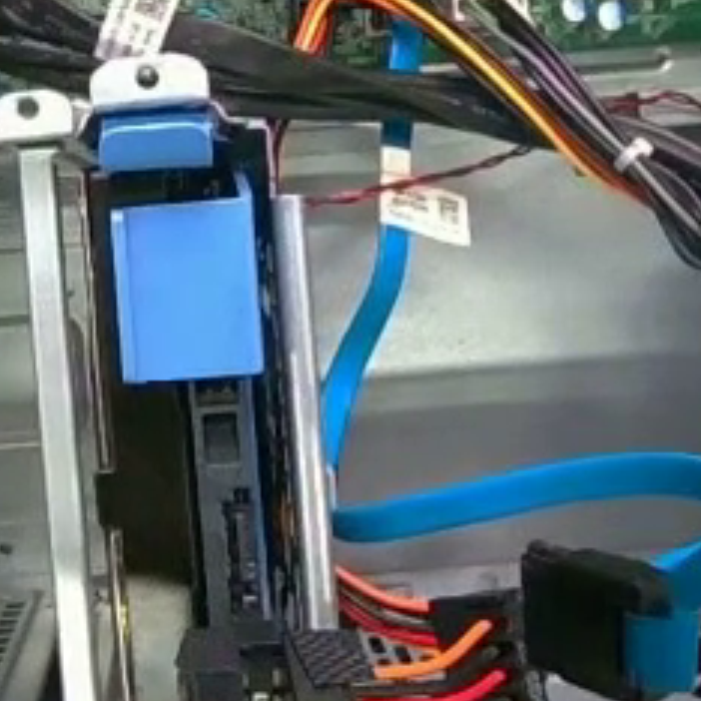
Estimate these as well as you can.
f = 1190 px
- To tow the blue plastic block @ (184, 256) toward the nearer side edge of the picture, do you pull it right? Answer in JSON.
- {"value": "no"}
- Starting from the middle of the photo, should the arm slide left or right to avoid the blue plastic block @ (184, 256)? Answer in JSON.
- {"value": "right"}
